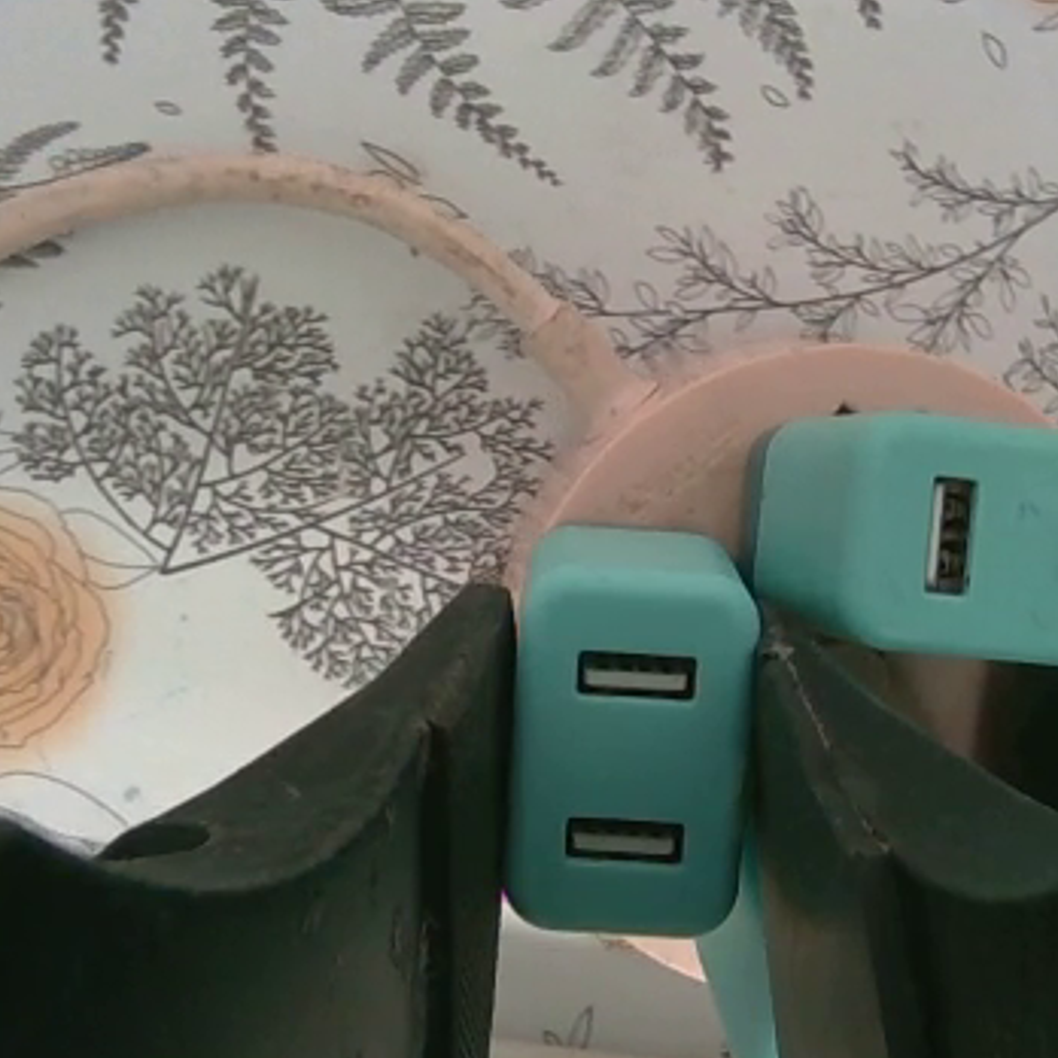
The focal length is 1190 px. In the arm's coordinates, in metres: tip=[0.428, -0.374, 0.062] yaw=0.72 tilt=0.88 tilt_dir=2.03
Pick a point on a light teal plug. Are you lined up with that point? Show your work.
Light teal plug: at (734, 950)
Where the gripper would land if lowered straight down: (627, 617)
Offset right in the image ~ 0.009 m
Offset up in the image ~ -0.037 m
Image right, in the arm's axes = (cos(yaw), sin(yaw)) = (cos(0.72), sin(0.72)) = (0.752, 0.659)
Image up, in the arm's axes = (-sin(yaw), cos(yaw)) = (-0.659, 0.752)
Move = offset right * image right + offset up * image up = 0.009 * (0.752, 0.659) + (-0.037) * (-0.659, 0.752) = (0.031, -0.022) m
Goal = tip + move = (0.428, -0.374) + (0.031, -0.022) = (0.459, -0.396) m
Distance to move = sqrt(0.031**2 + (-0.022)**2) = 0.038 m
Lined up (within 0.02 m)? 0.038 >= 0.02, so no
